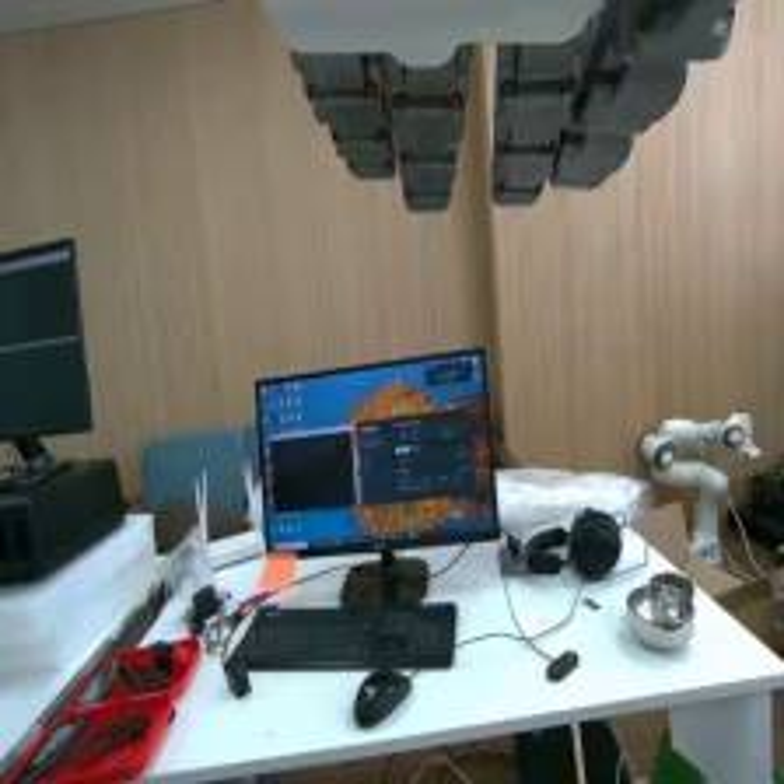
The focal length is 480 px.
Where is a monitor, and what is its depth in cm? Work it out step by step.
Pixel: (386, 460)
Edge pixels: (262, 488), (493, 468)
Span in the image = √((493 − 262)² + (488 − 468)²) = 232 px
Real span ≈ 53.7 cm
Distance from the camera = focal length × real span / span in the image = 480 × 53.7 / 232 = 111.1 cm
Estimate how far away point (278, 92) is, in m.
2.67
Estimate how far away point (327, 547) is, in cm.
111.1
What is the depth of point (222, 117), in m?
2.68
